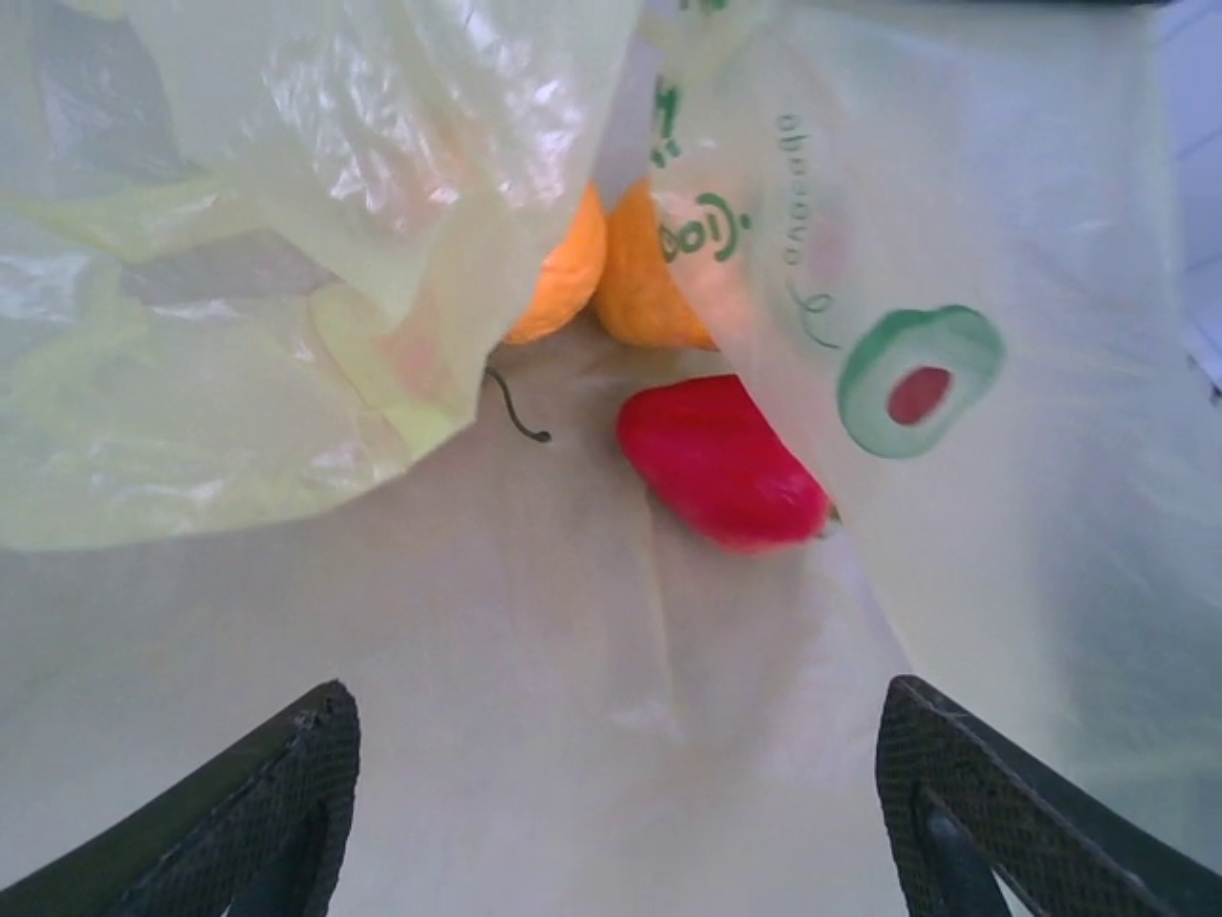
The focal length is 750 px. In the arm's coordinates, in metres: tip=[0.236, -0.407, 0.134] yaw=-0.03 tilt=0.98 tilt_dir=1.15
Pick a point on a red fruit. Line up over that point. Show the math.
Red fruit: pixel (722, 463)
Where the gripper would land: (381, 746)
Error right in the image: about 0.087 m
Error up in the image: about 0.084 m
Image right, in the arm's axes = (cos(yaw), sin(yaw)) = (cos(-0.03), sin(-0.03)) = (1.000, -0.030)
Image up, in the arm's axes = (-sin(yaw), cos(yaw)) = (0.030, 1.000)
Move = error right * image right + error up * image up = 0.087 * (1.000, -0.030) + 0.084 * (0.030, 1.000) = (0.090, 0.081) m
Target = tip + move = (0.236, -0.407) + (0.090, 0.081) = (0.326, -0.326) m
Distance to move = sqrt(0.090^2 + 0.081^2) = 0.121 m
Lined up before moving (within 0.02 m)? 0.121 >= 0.02, so no
